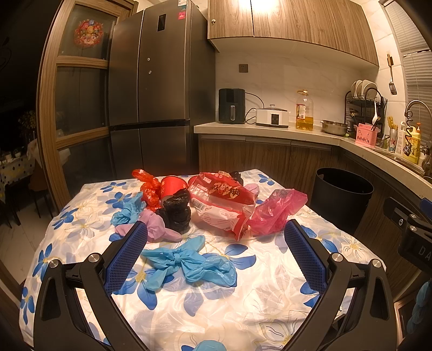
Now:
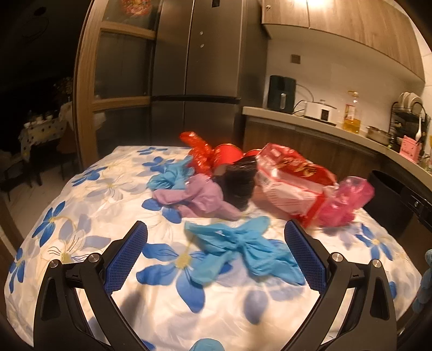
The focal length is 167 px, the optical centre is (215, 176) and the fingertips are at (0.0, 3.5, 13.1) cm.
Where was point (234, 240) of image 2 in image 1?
[172, 258]
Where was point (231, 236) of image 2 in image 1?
[169, 256]
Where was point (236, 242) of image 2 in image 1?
[174, 259]
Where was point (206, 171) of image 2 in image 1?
[155, 202]
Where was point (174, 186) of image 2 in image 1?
[130, 220]
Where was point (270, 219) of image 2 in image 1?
[205, 237]
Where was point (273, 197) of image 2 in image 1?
[207, 219]
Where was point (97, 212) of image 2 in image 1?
[78, 249]
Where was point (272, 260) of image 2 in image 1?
[200, 270]
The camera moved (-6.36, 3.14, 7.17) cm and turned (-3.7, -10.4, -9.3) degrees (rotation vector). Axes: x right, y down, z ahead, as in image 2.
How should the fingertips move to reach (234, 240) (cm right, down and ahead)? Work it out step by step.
In image 1: (172, 258)
Lens distortion: too large to triangulate
Depth ≈ 18.1 cm
Right of the camera ≈ 2.3 cm
Down from the camera ≈ 7.3 cm
Offset = (right, down, depth) - fingertips = (2.3, 7.3, 18.1) - (0.0, 3.5, 13.1) = (2.3, 3.8, 5.0) cm
Between the fingers? no
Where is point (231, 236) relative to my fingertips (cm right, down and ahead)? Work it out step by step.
In image 1: (169, 256)
Lens distortion: too large to triangulate
Depth ≈ 18.1 cm
Right of the camera ≈ 1.9 cm
Down from the camera ≈ 6.9 cm
Offset = (right, down, depth) - fingertips = (1.9, 6.9, 18.1) - (0.0, 3.5, 13.1) = (1.9, 3.4, 5.0) cm
Between the fingers? no
